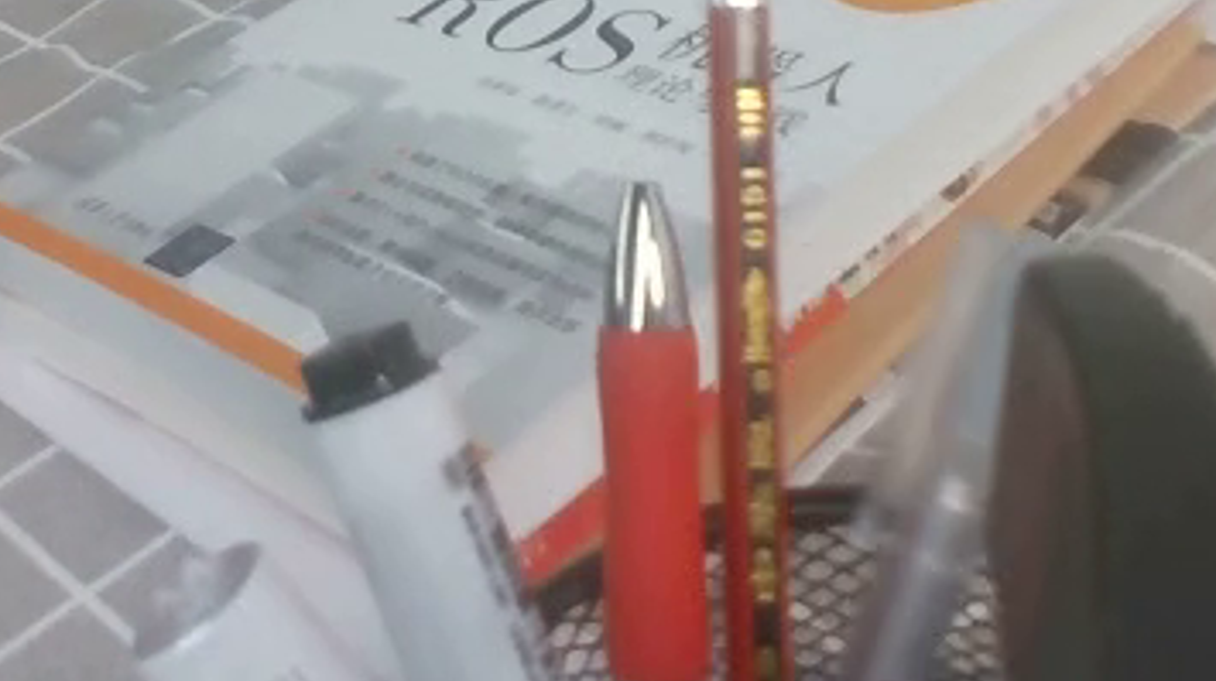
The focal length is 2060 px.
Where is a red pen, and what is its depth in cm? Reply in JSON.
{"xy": [645, 347], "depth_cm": 22.6}
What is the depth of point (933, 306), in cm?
40.6
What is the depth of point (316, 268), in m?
0.41
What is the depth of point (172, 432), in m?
0.43
